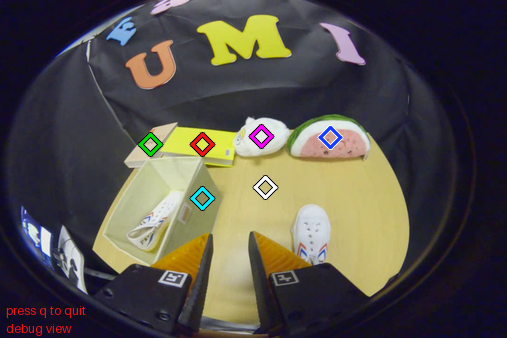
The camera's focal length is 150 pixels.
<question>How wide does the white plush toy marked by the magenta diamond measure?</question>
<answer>I'd estimate 0.181m.</answer>
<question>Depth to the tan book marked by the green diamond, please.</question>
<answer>The camera is 0.547m from the tan book marked by the green diamond.</answer>
